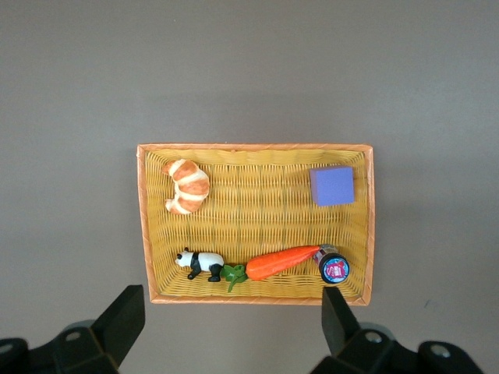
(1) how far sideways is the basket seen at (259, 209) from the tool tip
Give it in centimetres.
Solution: Right by 2.3 cm
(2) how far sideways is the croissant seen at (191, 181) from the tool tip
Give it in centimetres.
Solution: Left by 9.5 cm
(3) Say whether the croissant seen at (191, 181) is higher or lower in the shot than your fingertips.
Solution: Higher
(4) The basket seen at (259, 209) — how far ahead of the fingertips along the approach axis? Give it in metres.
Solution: Approximately 0.410 m
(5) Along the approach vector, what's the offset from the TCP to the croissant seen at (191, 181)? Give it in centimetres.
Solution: Approximately 36.3 cm
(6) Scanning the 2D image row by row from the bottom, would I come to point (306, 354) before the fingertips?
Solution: Yes
